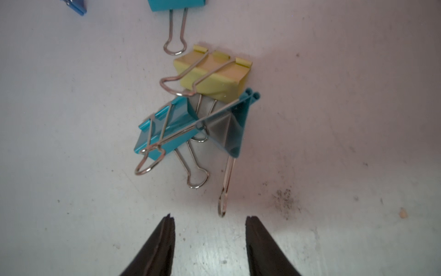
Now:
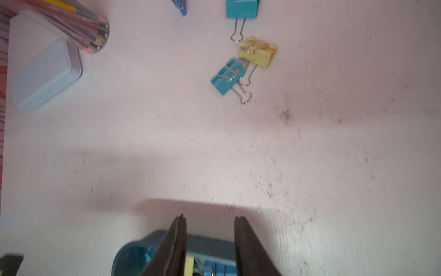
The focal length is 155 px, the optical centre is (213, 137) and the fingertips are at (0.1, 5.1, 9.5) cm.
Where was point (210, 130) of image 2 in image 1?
[146, 229]
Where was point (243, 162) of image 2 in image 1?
out of view
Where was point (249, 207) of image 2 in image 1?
out of view
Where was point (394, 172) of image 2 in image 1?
out of view
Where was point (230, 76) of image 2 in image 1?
[167, 134]
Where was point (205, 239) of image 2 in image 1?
out of view
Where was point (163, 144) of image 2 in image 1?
[70, 253]
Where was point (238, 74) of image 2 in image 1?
[184, 126]
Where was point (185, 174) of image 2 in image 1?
out of view
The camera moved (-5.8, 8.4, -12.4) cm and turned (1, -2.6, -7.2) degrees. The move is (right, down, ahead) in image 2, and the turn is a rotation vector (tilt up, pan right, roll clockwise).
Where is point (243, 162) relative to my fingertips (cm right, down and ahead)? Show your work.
Same point in image 1: out of view, so can't triangulate
Estimated depth ≈ 24.8 cm
Right of the camera ≈ 4.8 cm
Down from the camera ≈ 3.7 cm
From the fingertips = (right, down, depth) − fingertips = (4.8, 3.7, 24.8) − (0.1, 5.1, 9.5) = (4.7, -1.4, 15.3) cm
Between the fingers? no
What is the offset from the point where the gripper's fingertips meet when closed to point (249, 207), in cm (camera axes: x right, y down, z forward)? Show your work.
Same point in image 1: out of view, so can't triangulate
Estimated depth ≈ 24.1 cm
Right of the camera ≈ 5.6 cm
Down from the camera ≈ 10.1 cm
From the fingertips = (right, down, depth) − fingertips = (5.6, 10.1, 24.1) − (0.1, 5.1, 9.5) = (5.5, 5.0, 14.6) cm
Between the fingers? no
